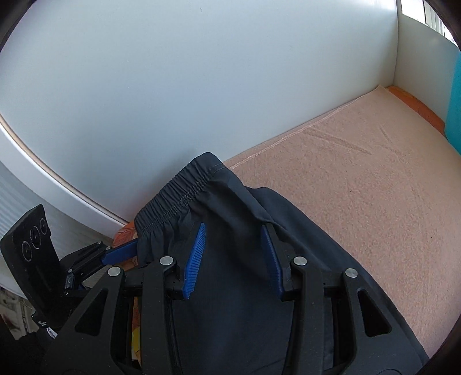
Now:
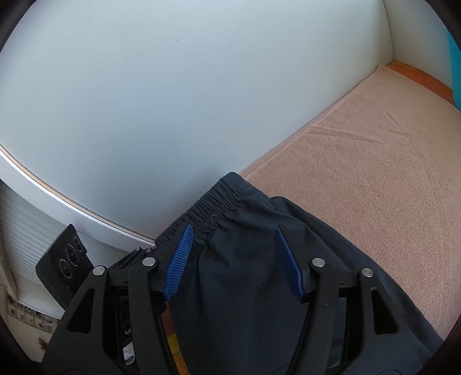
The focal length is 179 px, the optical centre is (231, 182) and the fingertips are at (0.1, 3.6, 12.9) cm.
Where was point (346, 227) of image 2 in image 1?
[334, 228]
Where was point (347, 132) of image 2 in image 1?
[341, 139]
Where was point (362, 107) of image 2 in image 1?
[358, 119]
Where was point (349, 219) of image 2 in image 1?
[338, 221]
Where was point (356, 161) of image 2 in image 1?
[347, 167]
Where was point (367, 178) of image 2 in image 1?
[357, 184]
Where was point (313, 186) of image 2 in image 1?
[304, 184]
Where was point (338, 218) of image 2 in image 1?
[327, 219]
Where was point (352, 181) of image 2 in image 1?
[342, 185]
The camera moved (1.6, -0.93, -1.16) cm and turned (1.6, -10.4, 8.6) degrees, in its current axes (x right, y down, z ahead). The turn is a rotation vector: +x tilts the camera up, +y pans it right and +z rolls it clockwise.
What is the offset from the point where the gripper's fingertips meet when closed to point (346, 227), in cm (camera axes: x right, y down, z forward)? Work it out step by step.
In image 1: (334, 228)
Lens distortion: noticeable, but triangulation still works here
Corrected for the turn = (334, 228) rotated by (-1.6, 10.4, -8.6) degrees = (391, 219)
Parallax in x = 391 - 346 = 45 px
Pixels from centre = 391 - 231 = 160 px
Depth = (focal length × move right - pixels from centre × move ahead) / parallax = (179 × 1.6 - 160 × (-1.16)) / 45 = (286.4 - (-185.6)) / 45 = 472 / 45 = 10.5 cm
Right of the camera ≈ 8.2 cm
Down from the camera ≈ 3.2 cm
Offset = (right, down, depth) - fingertips = (8.2, 3.2, 10.5) - (0.1, 3.6, 12.9) = (8.1, -0.4, -2.4) cm
If I closed now, would that point be between the fingertips? no
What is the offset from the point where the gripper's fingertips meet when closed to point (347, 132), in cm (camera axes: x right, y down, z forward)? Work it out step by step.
In image 1: (341, 139)
Lens distortion: too large to triangulate
Depth ≈ 14.7 cm
Right of the camera ≈ 11.8 cm
Down from the camera ≈ -5.1 cm
Offset = (right, down, depth) - fingertips = (11.8, -5.1, 14.7) - (0.1, 3.6, 12.9) = (11.7, -8.7, 1.8) cm
If I closed now, would that point be between the fingertips? no
